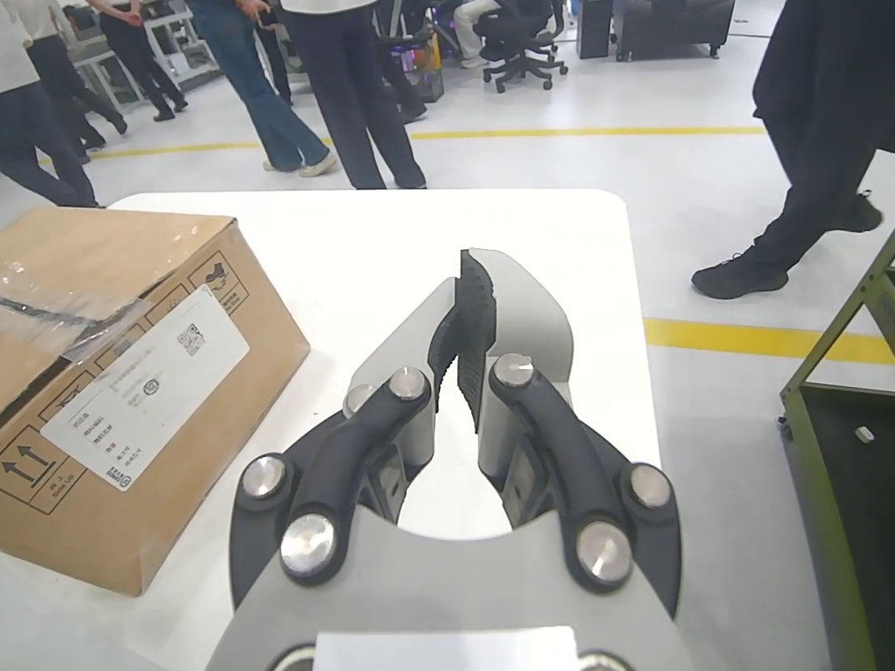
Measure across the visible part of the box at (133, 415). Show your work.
True size ≈ 30.0 cm
Opposite edges: (133, 212), (133, 594)
Size in the image = 594 - 212 = 382 px
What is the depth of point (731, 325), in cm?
113.3
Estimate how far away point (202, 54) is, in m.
4.178
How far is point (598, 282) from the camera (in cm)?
43.2
